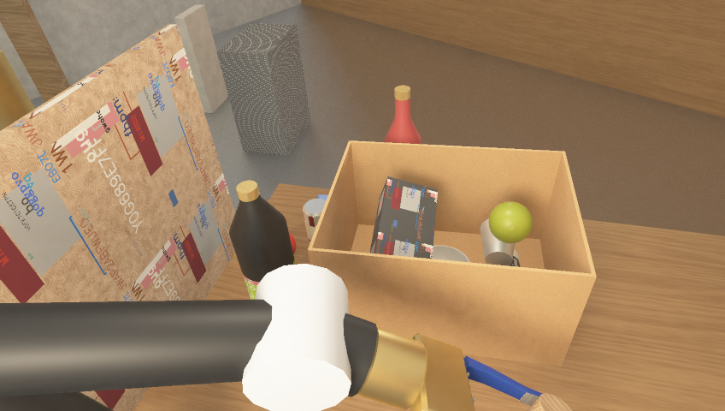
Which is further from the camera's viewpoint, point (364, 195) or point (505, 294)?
point (364, 195)

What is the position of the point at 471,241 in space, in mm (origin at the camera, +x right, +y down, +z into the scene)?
(230, 77, 988)

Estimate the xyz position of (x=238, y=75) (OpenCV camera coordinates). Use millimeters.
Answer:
(-589, -613, 2216)

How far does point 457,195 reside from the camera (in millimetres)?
948

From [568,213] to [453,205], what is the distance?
0.822 feet

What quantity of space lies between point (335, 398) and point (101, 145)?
2.121 feet

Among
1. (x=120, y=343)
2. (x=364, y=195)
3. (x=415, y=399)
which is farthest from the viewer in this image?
(x=364, y=195)

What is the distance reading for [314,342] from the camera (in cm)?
42.6

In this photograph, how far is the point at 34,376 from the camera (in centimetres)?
38.4

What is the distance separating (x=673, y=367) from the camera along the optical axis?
2.464 feet

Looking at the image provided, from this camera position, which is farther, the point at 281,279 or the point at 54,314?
the point at 281,279

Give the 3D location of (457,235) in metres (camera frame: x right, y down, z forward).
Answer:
(0.205, 0.063, 1.007)

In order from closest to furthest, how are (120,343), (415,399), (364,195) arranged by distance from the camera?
(120,343)
(415,399)
(364,195)

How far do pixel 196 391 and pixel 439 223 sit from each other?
0.565 metres

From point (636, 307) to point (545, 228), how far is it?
0.695 ft

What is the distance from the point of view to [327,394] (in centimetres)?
45.2

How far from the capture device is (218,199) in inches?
48.50

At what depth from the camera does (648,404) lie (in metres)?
0.709

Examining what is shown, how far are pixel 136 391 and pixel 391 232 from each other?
0.683 meters

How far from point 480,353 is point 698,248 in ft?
1.729

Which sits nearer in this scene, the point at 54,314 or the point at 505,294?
the point at 54,314

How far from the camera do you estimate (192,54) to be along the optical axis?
2627 mm

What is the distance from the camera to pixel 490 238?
0.844 meters
